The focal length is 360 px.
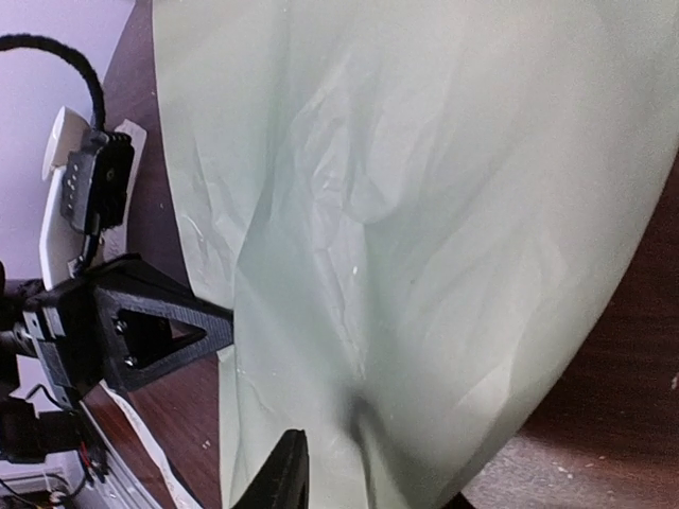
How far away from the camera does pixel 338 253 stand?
0.16 meters

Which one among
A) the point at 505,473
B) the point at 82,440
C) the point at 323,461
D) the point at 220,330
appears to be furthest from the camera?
the point at 82,440

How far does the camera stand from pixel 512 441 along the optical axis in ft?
0.39

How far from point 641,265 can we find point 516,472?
93 mm

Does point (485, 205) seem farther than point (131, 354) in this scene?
No

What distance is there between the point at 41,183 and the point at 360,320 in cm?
63.6

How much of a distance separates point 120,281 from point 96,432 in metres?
0.35

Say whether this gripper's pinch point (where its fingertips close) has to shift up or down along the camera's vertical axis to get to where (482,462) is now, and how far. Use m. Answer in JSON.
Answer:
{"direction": "down", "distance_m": 0.031}

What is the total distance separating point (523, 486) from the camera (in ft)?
0.37

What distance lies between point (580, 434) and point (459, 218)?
3.84 inches

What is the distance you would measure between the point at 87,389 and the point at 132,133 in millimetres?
302

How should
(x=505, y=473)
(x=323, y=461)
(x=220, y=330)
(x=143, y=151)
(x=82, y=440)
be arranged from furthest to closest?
(x=82, y=440) → (x=143, y=151) → (x=220, y=330) → (x=323, y=461) → (x=505, y=473)

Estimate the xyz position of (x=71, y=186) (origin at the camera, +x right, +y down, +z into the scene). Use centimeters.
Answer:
(-13.8, -3.3, 14.3)

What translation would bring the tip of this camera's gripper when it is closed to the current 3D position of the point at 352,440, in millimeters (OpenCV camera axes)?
(2, 27, 50)

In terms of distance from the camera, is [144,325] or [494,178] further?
[144,325]

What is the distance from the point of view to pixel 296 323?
0.16 m

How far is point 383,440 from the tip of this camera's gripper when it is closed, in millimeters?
52

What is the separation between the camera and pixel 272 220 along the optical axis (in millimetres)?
182

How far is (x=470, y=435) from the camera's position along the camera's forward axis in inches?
4.77

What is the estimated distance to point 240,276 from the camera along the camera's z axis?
0.598 feet

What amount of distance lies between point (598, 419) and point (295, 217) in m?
0.16

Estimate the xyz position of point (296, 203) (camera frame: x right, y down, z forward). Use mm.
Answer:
(-23, -24, 173)

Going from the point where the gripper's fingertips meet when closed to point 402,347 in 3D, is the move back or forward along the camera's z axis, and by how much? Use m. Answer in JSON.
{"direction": "forward", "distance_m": 0.045}

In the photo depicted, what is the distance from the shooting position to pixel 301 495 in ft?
0.26

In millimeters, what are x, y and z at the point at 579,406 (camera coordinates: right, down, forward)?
(88, 58, 106)

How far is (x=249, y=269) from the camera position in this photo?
0.18 m
